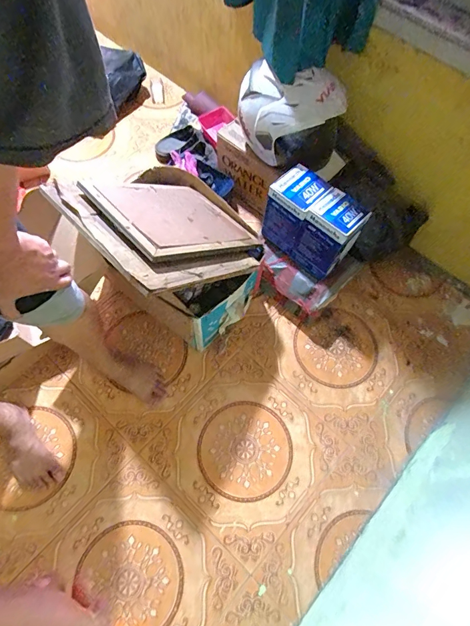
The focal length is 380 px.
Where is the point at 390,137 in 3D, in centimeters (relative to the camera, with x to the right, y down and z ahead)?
(50.9, -57.7, 124.2)

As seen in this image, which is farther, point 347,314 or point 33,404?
point 347,314

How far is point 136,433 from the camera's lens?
1.025m

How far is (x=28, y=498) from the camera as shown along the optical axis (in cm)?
94.3

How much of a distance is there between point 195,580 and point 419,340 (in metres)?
0.900

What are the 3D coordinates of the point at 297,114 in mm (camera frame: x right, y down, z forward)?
(153, -487, 930)

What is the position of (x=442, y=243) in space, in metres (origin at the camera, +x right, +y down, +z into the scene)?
(0.686, -0.231, 1.254)

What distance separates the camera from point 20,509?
93.4 cm

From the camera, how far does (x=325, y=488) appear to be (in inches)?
38.77

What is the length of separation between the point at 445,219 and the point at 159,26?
1247 millimetres

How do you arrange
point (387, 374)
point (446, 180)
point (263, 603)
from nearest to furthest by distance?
point (263, 603), point (387, 374), point (446, 180)

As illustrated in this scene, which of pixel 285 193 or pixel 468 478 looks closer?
pixel 468 478

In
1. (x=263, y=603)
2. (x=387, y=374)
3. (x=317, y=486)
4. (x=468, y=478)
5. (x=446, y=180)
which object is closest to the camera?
(x=468, y=478)

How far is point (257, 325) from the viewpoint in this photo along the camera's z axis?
3.795ft

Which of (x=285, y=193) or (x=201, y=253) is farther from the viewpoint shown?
(x=285, y=193)

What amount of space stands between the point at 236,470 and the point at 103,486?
346 millimetres

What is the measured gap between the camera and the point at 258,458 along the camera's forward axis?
3.304ft

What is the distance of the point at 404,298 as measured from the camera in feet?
4.001

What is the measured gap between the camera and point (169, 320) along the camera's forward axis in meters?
1.129

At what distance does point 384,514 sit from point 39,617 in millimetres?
885

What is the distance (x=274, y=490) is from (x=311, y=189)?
0.776 metres

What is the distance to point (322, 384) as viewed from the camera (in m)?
1.086

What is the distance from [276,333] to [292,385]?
0.535 feet
